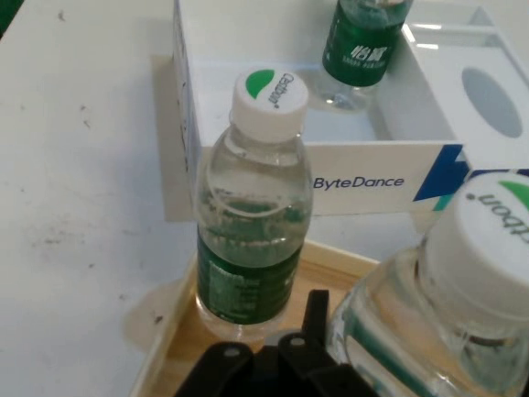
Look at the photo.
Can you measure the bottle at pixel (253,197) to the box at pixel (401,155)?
Straight line: 18.4cm.
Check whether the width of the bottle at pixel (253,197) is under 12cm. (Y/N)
Y
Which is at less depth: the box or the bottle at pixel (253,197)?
Closer: the bottle
